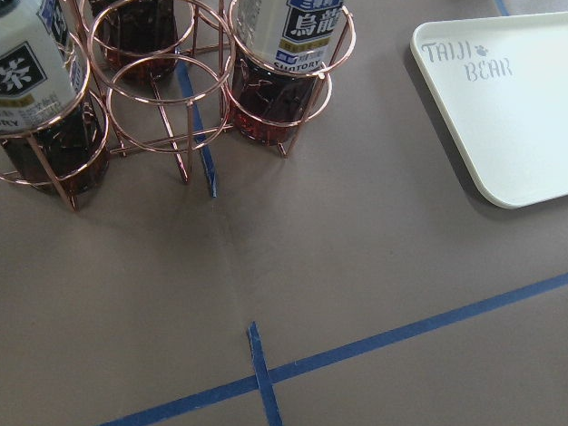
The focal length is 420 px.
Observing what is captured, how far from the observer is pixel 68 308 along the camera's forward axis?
0.296 metres

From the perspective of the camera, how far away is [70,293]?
0.299m

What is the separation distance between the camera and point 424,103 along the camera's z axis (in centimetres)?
42.4

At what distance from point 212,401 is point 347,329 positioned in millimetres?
113

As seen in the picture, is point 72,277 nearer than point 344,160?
Yes

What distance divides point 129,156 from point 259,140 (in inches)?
4.26

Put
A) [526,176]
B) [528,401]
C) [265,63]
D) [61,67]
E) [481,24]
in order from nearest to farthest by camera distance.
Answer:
[61,67] → [265,63] → [528,401] → [526,176] → [481,24]

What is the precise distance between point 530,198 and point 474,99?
11.6 centimetres

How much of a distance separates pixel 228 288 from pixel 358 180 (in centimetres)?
15.1

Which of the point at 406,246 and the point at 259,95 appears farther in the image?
the point at 406,246

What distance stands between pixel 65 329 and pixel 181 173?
0.469 ft

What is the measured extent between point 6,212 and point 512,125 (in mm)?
465

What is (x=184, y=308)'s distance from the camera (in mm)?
311

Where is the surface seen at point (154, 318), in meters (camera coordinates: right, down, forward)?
(-0.093, 0.076, 0.304)

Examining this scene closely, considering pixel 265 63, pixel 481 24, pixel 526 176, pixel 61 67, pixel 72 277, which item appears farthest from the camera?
pixel 481 24

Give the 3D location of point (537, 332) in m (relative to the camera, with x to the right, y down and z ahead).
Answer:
(0.216, 0.102, 0.357)

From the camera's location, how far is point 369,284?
34.5 cm

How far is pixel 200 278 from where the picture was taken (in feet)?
1.052

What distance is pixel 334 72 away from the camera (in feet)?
1.366

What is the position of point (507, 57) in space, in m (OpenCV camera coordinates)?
(0.248, -0.173, 0.466)

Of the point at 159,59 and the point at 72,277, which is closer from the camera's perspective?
the point at 72,277

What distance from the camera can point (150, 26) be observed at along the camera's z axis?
0.316 meters

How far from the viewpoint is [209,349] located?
304 mm
